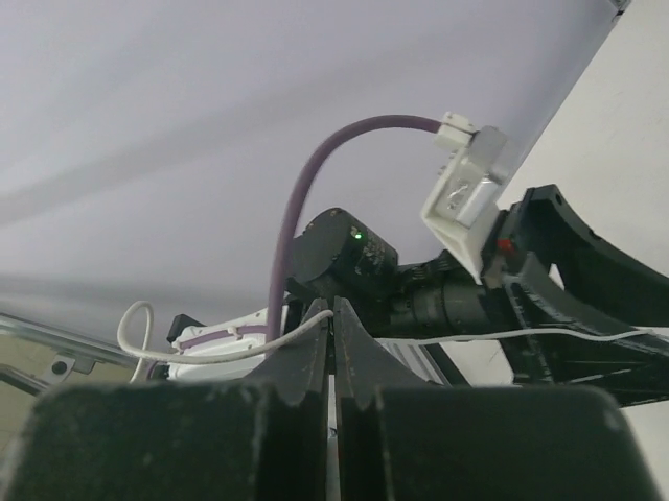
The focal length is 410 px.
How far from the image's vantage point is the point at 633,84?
594mm

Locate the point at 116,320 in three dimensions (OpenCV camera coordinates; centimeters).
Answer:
(-41.6, 12.3, 76.9)

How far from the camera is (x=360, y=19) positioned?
65.2 cm

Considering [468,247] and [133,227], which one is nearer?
[468,247]

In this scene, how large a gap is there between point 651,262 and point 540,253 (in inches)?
12.82

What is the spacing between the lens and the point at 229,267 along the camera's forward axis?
0.773m

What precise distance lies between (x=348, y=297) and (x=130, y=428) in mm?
236

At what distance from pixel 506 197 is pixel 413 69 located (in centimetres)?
28.2

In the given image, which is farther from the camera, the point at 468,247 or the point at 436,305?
the point at 436,305

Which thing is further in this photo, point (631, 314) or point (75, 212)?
point (75, 212)

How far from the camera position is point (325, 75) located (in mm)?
675

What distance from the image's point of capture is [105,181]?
0.667 meters

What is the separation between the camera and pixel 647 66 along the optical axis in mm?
586

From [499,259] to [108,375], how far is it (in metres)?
0.778

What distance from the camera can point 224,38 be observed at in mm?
622

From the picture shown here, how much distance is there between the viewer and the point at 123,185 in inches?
26.58

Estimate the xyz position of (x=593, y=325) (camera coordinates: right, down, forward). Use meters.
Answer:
(0.131, 0.035, 0.206)

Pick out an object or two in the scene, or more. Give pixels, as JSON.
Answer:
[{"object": "white strand", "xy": [236, 356]}]
